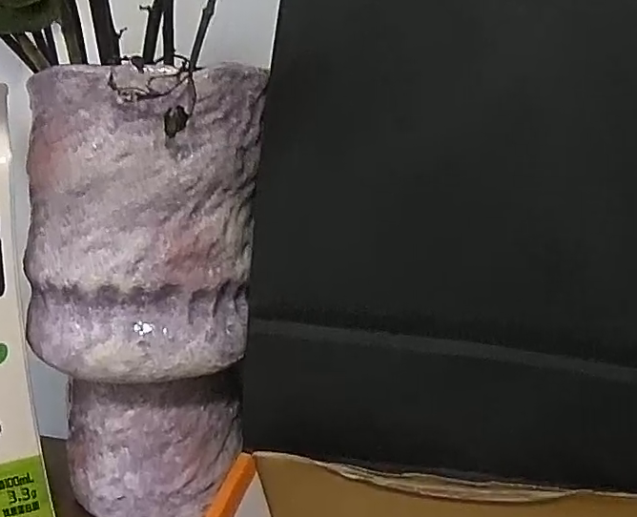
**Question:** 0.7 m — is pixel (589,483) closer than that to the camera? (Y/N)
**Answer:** Y

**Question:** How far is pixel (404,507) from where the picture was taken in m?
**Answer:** around 0.302 m

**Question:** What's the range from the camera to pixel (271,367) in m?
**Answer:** around 0.322 m

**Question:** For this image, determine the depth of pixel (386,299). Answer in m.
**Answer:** around 0.309 m

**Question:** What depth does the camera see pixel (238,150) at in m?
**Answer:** around 0.328 m

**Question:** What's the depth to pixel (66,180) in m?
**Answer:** around 0.310 m

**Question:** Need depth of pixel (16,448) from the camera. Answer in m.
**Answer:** around 0.333 m

